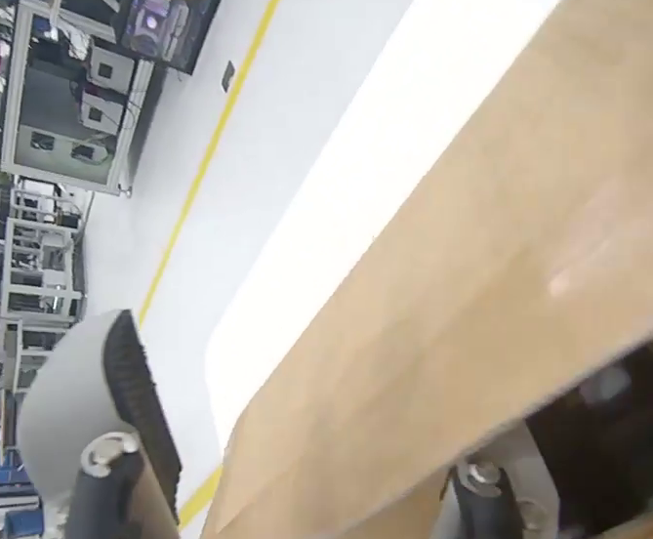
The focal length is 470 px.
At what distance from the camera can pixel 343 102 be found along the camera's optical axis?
5.238ft

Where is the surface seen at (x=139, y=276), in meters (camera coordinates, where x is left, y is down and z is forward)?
(1.288, 0.043, 3.187)

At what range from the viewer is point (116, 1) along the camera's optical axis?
8.656ft

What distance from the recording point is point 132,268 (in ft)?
10.899

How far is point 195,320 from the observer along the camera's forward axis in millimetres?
2327

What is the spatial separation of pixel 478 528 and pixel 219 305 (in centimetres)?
212.0

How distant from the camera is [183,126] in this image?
9.111ft

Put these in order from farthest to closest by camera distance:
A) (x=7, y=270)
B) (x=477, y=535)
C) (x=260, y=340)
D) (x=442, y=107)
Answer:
1. (x=7, y=270)
2. (x=260, y=340)
3. (x=442, y=107)
4. (x=477, y=535)

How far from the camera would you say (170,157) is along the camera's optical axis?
113.78 inches

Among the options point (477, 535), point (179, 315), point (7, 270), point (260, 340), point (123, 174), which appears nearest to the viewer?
point (477, 535)

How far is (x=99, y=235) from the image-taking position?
4.328 m

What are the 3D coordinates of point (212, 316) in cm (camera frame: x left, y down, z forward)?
(53.3, 21.8, 216.5)

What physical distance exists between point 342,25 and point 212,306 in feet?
4.053

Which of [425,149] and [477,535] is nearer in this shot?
[477,535]

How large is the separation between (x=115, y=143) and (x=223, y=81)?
1320 mm

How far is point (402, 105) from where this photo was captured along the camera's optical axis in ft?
1.447

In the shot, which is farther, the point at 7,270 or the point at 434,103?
the point at 7,270

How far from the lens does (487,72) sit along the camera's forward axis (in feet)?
1.225

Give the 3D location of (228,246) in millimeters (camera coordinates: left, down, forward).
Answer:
(436, -102, 2119)

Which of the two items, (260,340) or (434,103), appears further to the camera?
(260,340)

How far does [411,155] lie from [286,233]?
0.196m

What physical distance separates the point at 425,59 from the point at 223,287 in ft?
5.893
